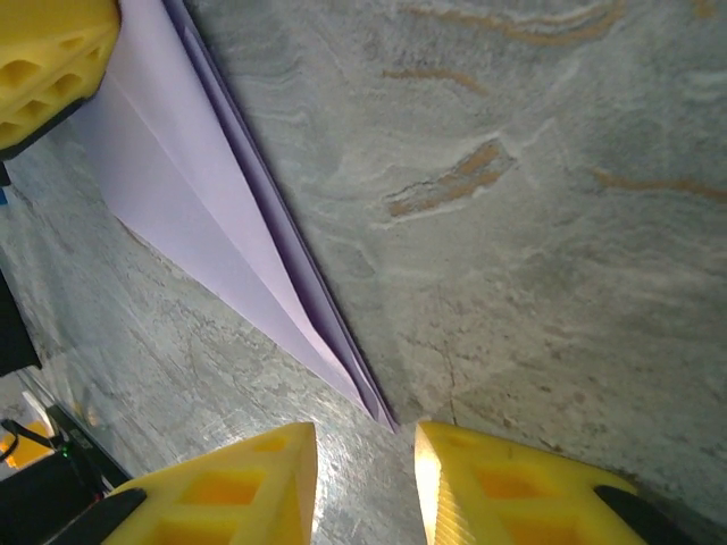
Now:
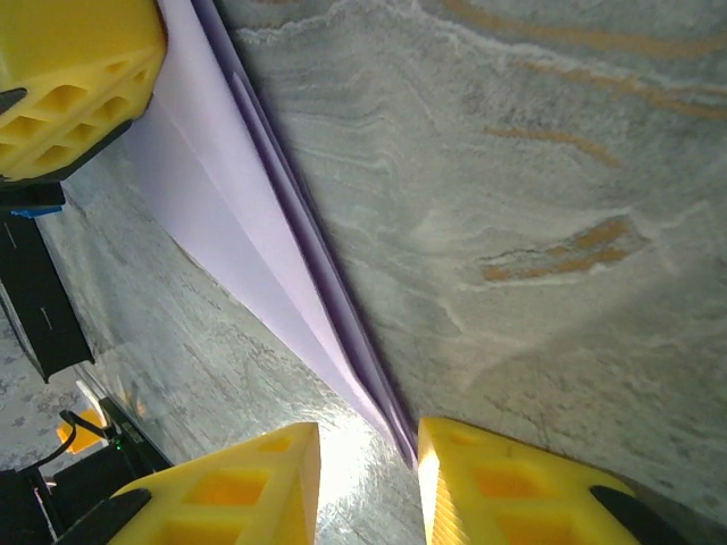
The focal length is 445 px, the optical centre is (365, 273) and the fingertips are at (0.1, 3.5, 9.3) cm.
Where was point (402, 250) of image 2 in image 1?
[322, 198]
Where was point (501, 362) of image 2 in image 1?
[409, 296]
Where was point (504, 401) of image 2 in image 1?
[414, 334]
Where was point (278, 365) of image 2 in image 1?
[219, 335]
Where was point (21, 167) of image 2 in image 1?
out of view
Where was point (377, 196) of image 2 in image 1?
[299, 149]
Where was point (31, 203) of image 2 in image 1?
out of view
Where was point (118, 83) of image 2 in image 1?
[72, 60]
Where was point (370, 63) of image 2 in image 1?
[288, 20]
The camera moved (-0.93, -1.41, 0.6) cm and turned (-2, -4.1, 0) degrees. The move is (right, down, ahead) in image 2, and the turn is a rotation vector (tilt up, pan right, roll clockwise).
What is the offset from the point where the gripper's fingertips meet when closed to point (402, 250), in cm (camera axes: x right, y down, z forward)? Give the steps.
Same point in image 1: (322, 198)
Lens distortion: small
Corrected for the turn = (322, 198) rotated by (2, 4.1, 0) degrees = (354, 182)
Shift in y = 182 - 250 = -68 px
Pixels from centre = 182 - 273 = -91 px
Depth = (focal length * move down - pixels from centre * move ahead) / shift = (445 * (-1.41) - (-91) * 0.6) / (-68) = (-627.45 - (-54.6)) / (-68) = -572.85 / (-68) = 8.4 cm
Right of the camera = (x - centre x) * depth / focal length = (402 - 365) * 8.4 / 445 = 0.7 cm
Down from the camera = (y - centre y) * depth / focal length = (250 - 273) * 8.4 / 445 = -0.4 cm
From the fingertips = (right, down, depth) - fingertips = (0.7, -0.4, 8.4) - (0.1, 3.5, 9.3) = (0.6, -3.9, -0.9) cm
Between the fingers? no
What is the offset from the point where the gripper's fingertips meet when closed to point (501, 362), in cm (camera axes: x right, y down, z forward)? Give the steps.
Same point in image 1: (409, 296)
Lens distortion: small
Corrected for the turn = (409, 296) rotated by (2, 4.1, 0) degrees = (441, 281)
Shift in y = 281 - 362 = -81 px
Pixels from centre = 281 - 273 = 8 px
Depth = (focal length * move down - pixels from centre * move ahead) / shift = (445 * (-1.41) - 8 * 0.6) / (-81) = (-627.45 - 4.8) / (-81) = -632.25 / (-81) = 7.8 cm
Right of the camera = (x - centre x) * depth / focal length = (501 - 365) * 7.8 / 445 = 2.4 cm
Down from the camera = (y - centre y) * depth / focal length = (362 - 273) * 7.8 / 445 = 1.6 cm
From the fingertips = (right, down, depth) - fingertips = (2.4, 1.6, 7.8) - (0.1, 3.5, 9.3) = (2.3, -1.9, -1.5) cm
Between the fingers? no
